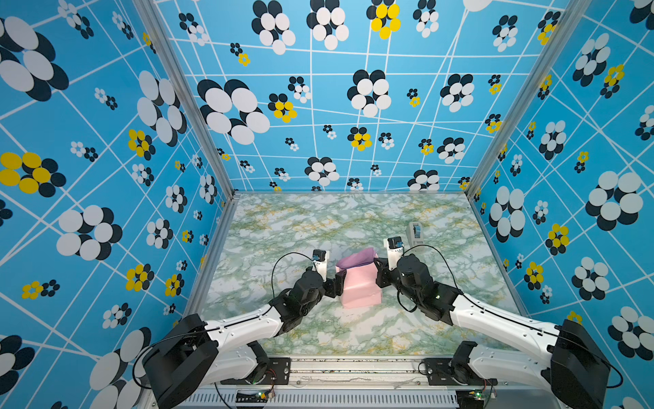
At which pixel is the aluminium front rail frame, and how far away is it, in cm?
(312, 383), 73.9 cm
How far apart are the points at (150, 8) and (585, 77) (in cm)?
122.0
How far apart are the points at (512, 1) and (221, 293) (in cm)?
129.7
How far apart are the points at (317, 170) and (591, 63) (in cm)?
94.1
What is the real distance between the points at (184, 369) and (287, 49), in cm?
88.2
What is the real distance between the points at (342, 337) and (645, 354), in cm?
72.3
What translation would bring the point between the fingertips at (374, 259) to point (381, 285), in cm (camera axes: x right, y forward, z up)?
0.4, -9.5, -5.9
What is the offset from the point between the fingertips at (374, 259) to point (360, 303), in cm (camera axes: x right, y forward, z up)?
-3.8, 5.5, -16.4
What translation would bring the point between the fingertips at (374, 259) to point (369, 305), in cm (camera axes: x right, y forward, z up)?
-0.7, 6.2, -17.3
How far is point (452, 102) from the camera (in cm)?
92.8
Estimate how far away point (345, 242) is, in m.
1.053
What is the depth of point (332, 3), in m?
0.718
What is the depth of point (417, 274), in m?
0.585
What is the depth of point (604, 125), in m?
0.646
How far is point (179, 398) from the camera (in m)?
0.425
